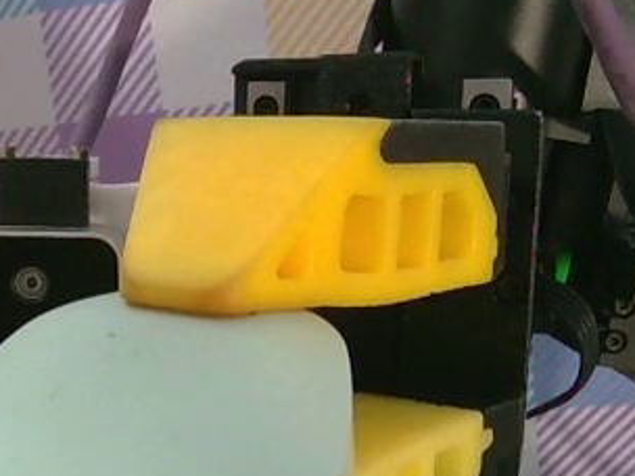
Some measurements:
The picture puts the point at (412,241) at a depth of one hundred twenty-three millimetres.
The point at (569,224) is at a depth of two hundred fifty-four millimetres.
From the viewpoint of this photo, the point at (341,280) is one hundred eight millimetres away.
From the lens, the point at (481,72) is about two hundred twenty-six millimetres away.
The point at (105,259) is at a depth of one hundred eighty-five millimetres.
Along the camera's viewing axis, the point at (199,234) is one hundred millimetres out.
